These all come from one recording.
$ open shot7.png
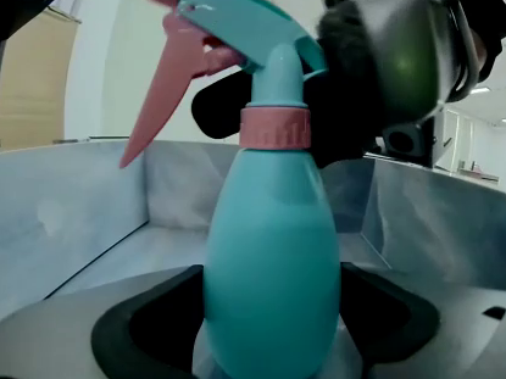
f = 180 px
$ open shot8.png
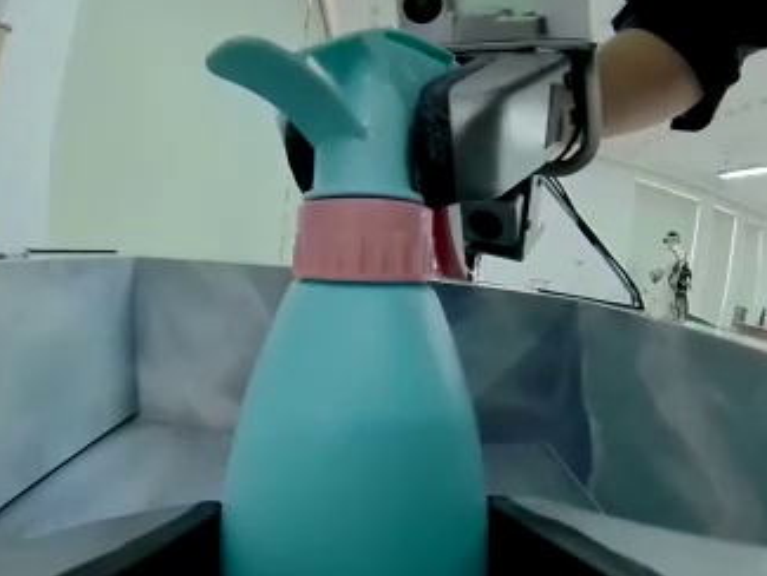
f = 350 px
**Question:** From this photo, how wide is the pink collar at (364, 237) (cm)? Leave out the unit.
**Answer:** 2.1

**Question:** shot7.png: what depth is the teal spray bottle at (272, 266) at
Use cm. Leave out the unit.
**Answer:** 6.0

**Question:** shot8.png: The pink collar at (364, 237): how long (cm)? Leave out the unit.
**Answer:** 3.5

